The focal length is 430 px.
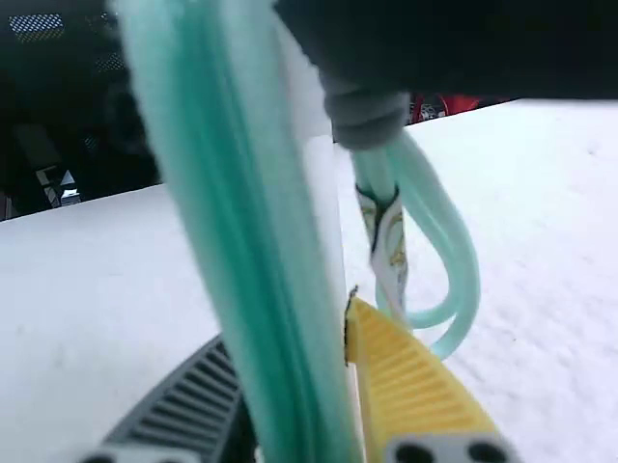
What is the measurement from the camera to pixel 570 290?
0.312m

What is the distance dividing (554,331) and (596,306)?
0.138ft

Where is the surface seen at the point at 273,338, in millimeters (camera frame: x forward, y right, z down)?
(87, -7, 21)

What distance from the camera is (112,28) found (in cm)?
44.8

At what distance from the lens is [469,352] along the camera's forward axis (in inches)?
10.79

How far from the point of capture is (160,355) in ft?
0.936

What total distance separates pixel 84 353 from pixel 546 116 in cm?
57.9

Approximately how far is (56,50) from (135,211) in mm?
186

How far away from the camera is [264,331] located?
0.086 metres

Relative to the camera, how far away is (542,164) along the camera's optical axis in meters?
0.463

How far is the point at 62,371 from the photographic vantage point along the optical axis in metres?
0.279

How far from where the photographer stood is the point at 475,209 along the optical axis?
40.1 cm

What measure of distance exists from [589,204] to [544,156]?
0.316 ft

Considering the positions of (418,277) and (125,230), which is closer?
(418,277)

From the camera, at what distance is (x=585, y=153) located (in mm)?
476

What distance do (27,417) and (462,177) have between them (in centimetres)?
41.0

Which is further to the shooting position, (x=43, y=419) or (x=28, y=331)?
(x=28, y=331)

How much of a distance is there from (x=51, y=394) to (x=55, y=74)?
353 millimetres

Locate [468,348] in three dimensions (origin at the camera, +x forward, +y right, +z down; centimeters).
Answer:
(27.7, 10.1, 7.4)

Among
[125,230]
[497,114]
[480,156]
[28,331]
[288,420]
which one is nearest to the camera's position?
[288,420]

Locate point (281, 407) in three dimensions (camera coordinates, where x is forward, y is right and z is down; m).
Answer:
(0.091, -0.006, 0.036)

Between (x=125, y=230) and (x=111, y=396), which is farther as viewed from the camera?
(x=125, y=230)

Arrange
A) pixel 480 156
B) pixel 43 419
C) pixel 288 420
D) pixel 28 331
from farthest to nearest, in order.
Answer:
pixel 480 156 > pixel 28 331 > pixel 43 419 > pixel 288 420
